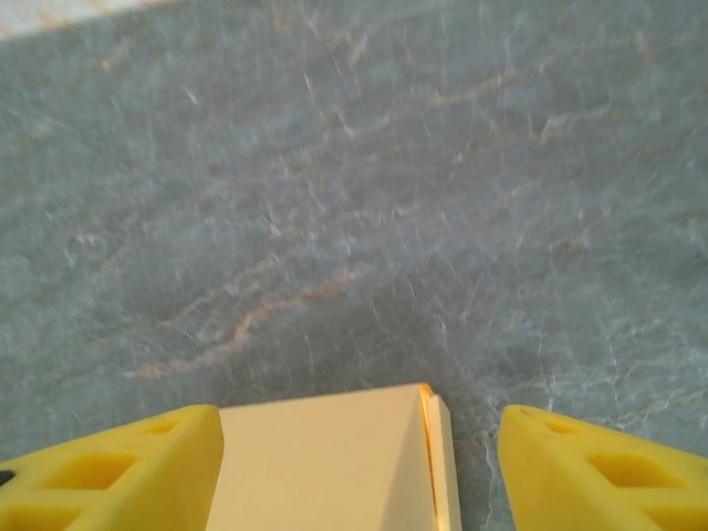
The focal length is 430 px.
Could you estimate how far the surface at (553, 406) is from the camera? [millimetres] The surface at (553, 406) sits about 207 millimetres away.
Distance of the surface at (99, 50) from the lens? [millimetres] That's 395 millimetres.
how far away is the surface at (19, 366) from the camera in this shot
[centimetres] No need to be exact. Estimated at 34 centimetres.
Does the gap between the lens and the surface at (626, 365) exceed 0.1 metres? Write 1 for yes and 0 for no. 1
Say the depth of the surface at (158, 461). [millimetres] Estimated at 67 millimetres.
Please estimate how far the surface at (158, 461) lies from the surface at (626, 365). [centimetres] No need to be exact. ~21 centimetres
